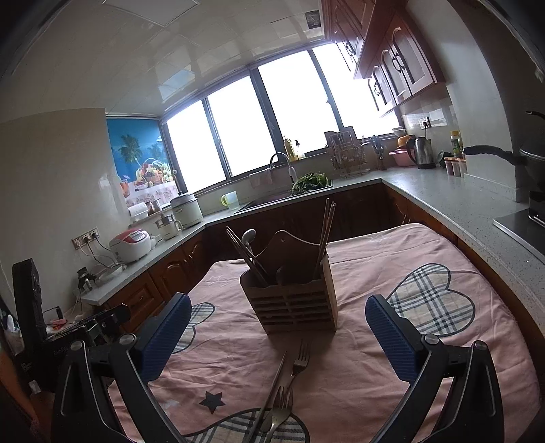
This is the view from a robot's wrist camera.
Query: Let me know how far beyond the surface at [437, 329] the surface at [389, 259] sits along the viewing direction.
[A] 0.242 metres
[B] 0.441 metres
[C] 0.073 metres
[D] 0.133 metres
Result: [A]
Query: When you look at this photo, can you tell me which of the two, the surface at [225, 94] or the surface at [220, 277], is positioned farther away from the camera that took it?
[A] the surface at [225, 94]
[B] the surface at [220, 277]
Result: [A]
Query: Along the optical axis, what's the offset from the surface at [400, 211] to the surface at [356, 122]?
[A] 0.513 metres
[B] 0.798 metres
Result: [B]
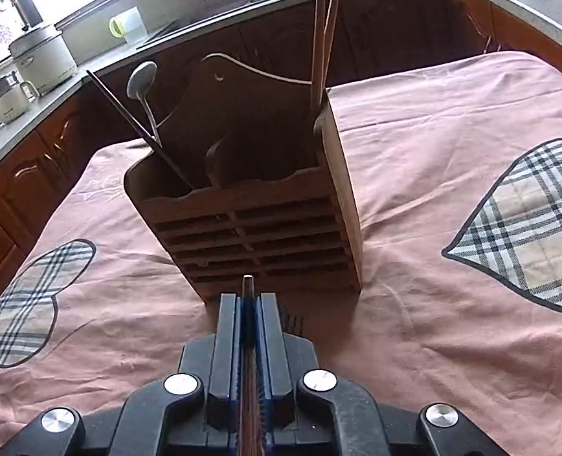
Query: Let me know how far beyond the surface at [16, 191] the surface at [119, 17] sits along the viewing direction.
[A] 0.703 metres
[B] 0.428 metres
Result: [B]
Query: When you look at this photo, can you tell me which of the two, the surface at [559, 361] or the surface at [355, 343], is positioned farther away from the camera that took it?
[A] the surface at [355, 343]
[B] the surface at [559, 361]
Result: [A]
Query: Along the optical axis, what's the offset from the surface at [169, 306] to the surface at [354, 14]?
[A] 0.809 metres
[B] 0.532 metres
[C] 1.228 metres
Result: [A]
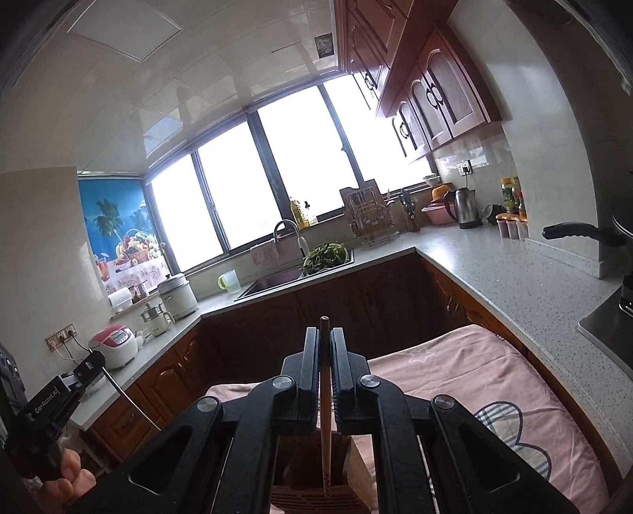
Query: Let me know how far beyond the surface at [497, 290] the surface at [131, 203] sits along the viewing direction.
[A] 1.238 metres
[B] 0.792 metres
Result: [A]
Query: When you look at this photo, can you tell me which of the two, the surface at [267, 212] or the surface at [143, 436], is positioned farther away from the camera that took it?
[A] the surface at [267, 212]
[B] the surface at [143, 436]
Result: [A]
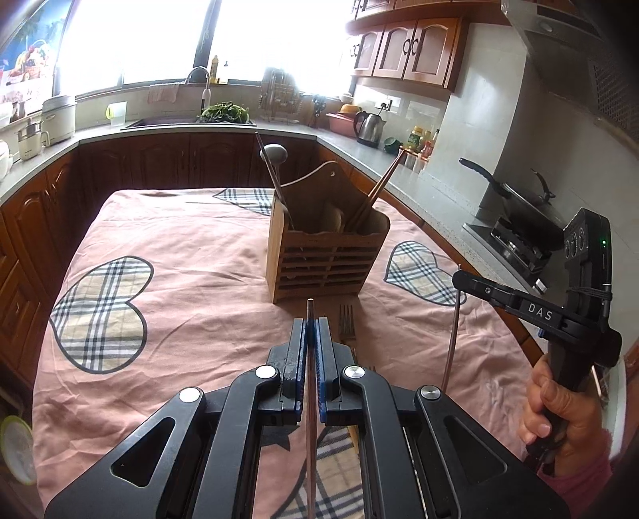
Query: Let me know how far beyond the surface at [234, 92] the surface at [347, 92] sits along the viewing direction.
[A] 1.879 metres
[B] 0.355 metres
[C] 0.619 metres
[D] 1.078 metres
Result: [B]
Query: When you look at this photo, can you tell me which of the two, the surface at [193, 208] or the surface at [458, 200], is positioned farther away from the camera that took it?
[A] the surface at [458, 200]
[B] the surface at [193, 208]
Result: [A]
